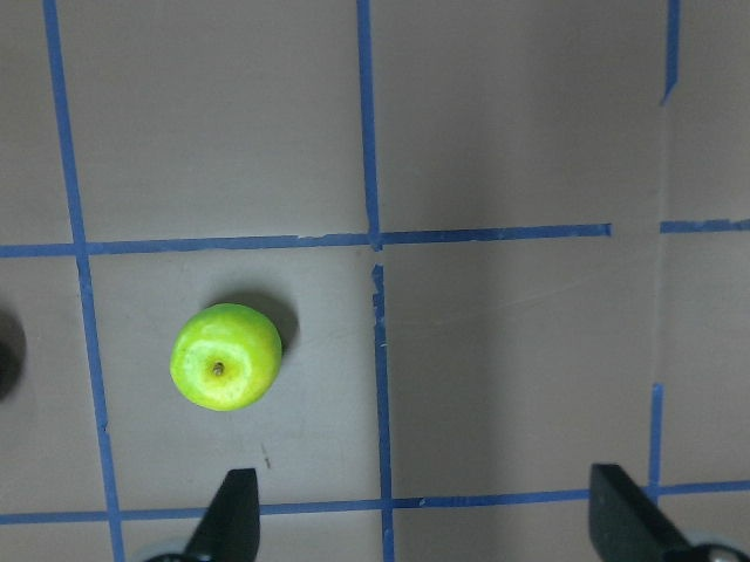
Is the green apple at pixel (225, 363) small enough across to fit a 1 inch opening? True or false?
False
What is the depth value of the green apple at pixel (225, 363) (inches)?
15.5
